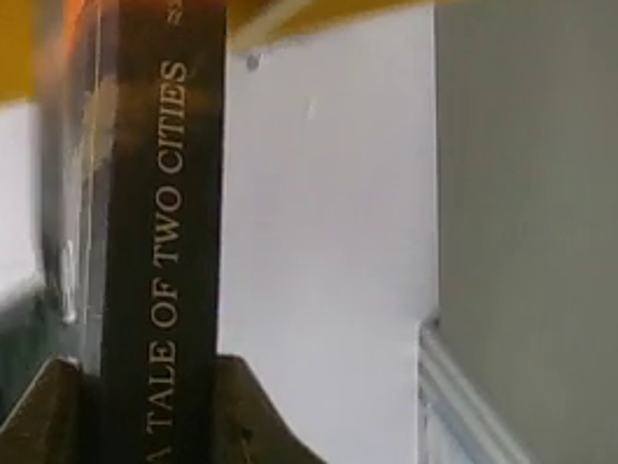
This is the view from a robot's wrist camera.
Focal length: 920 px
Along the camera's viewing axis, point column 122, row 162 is 12.7cm out.
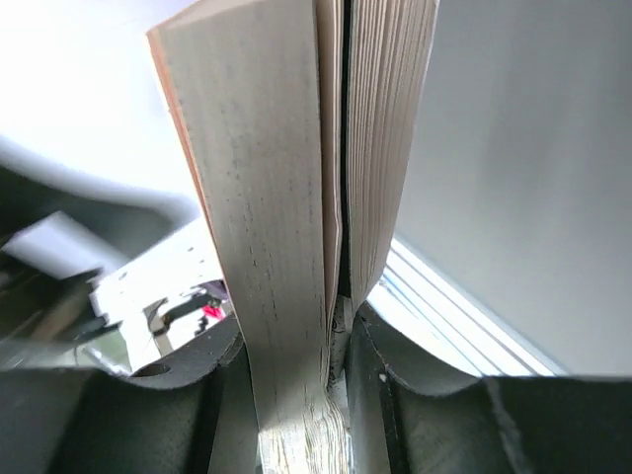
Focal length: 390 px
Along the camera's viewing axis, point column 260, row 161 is 6.9cm out.
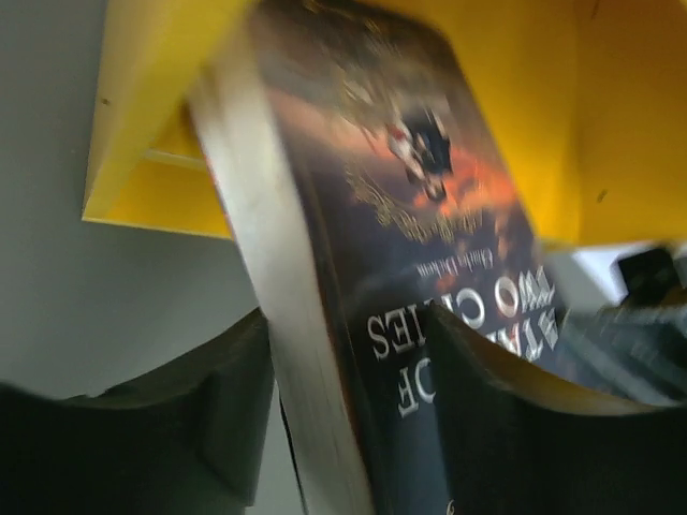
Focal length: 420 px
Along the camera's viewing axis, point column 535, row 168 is 29.7cm out.
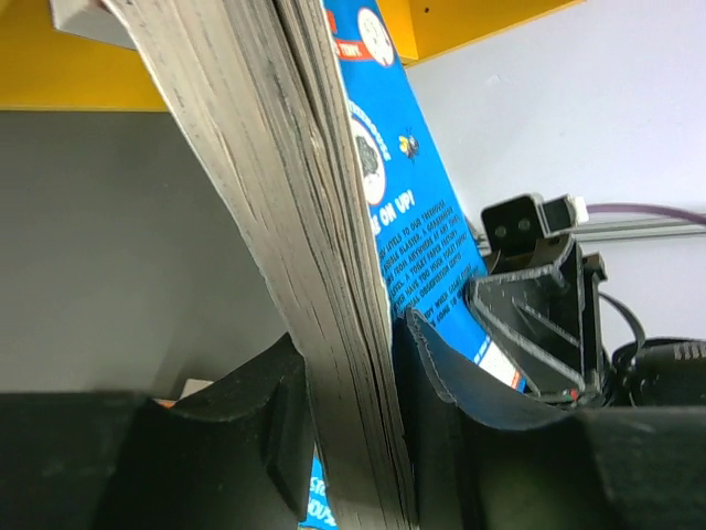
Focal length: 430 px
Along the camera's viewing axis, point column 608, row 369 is 27.6cm out.
